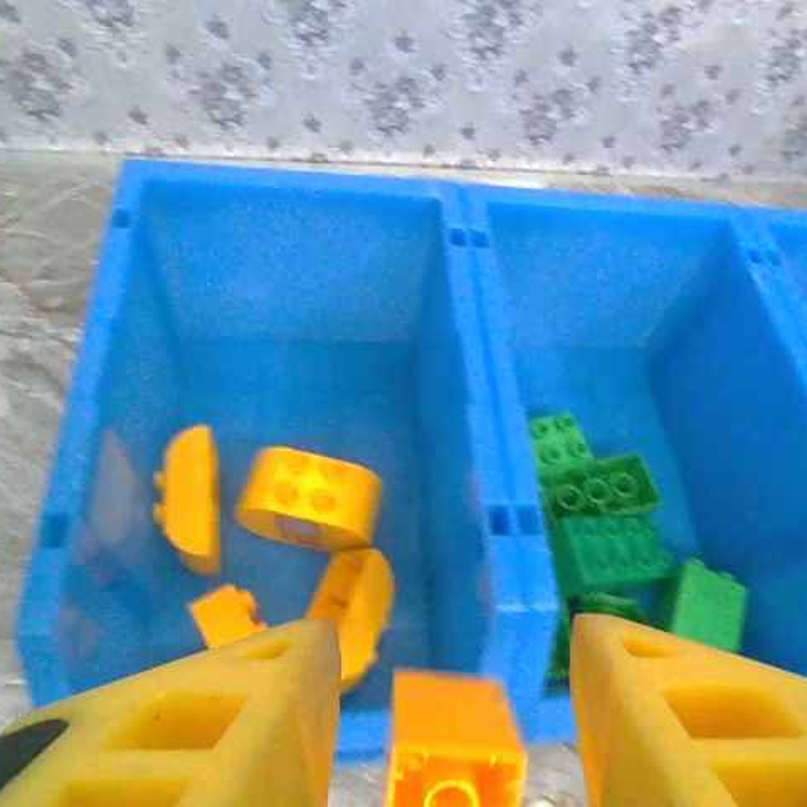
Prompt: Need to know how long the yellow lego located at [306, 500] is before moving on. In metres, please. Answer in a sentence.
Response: The maximum extent of the yellow lego located at [306, 500] is roughly 0.061 m.

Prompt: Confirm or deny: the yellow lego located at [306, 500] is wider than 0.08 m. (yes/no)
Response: no

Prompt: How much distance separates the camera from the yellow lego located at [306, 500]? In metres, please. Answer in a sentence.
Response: The yellow lego located at [306, 500] sits 0.294 m from the camera.

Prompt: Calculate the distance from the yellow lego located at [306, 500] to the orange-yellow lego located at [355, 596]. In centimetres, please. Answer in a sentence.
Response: Going straight from the yellow lego located at [306, 500] to the orange-yellow lego located at [355, 596] covers 4.7 cm.

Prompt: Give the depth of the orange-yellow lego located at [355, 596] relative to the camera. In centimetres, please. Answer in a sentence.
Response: The estimated depth of the orange-yellow lego located at [355, 596] from the camera is 28.0 cm.

